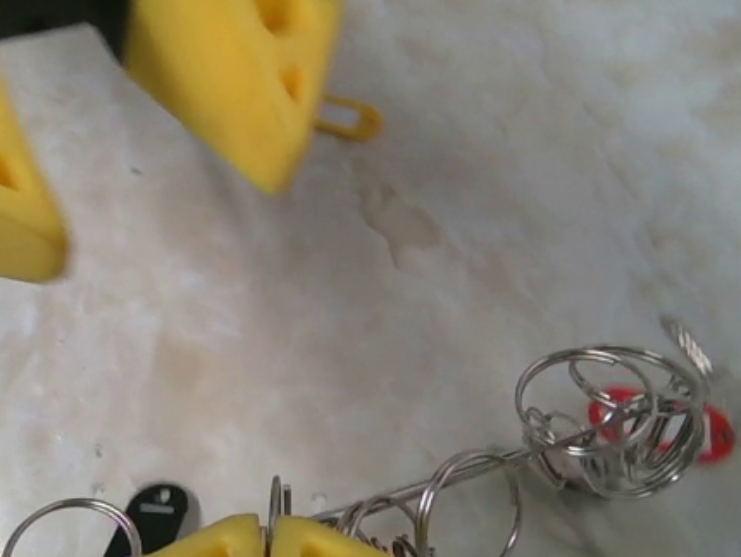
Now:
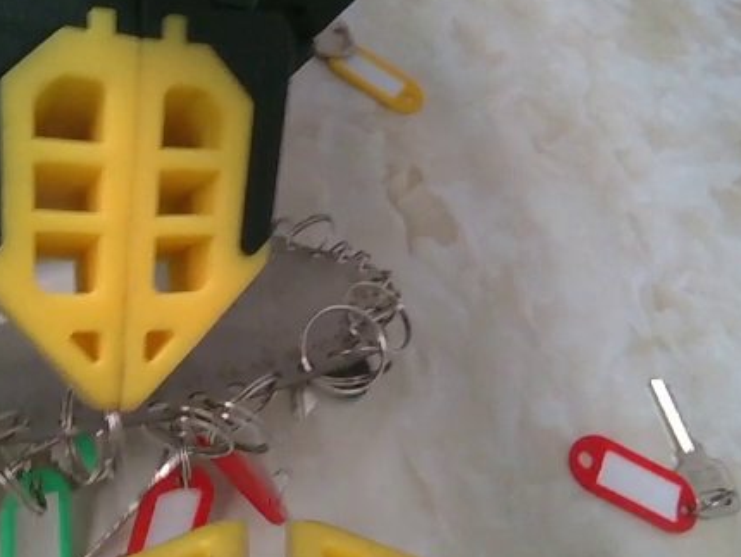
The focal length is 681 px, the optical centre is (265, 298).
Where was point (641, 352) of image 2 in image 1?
[646, 295]
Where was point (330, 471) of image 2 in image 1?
[359, 484]
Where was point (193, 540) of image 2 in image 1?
on the gripper
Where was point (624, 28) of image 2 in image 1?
out of view
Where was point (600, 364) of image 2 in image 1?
[605, 318]
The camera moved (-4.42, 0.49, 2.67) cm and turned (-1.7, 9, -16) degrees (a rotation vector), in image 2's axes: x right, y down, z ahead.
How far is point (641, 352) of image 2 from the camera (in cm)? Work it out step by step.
Match in image 1: (646, 295)
Lens distortion: small
With the camera's turn undone = (646, 295) rotated by (1.7, -9, 16) degrees = (507, 359)
Parallax in x = 507 - 641 = -134 px
Pixels from centre = 507 - 265 = 242 px
Depth = (focal length * move right - pixels from centre * move ahead) / parallax = (681 * (-4.42) - 242 * 2.67) / (-134) = (-3010.02 - 646.14) / (-134) = -3656.16 / (-134) = 27.3 cm
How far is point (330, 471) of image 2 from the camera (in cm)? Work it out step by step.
Match in image 1: (359, 484)
Lens distortion: small
With the camera's turn undone = (359, 484) rotated by (1.7, -9, 16) degrees = (201, 466)
Parallax in x = 201 - 330 = -129 px
Pixels from centre = 201 - 265 = -64 px
Depth = (focal length * move right - pixels from centre * move ahead) / parallax = (681 * (-4.42) - (-64) * 2.67) / (-129) = (-3010.02 - (-170.88)) / (-129) = -2839.14 / (-129) = 22.0 cm
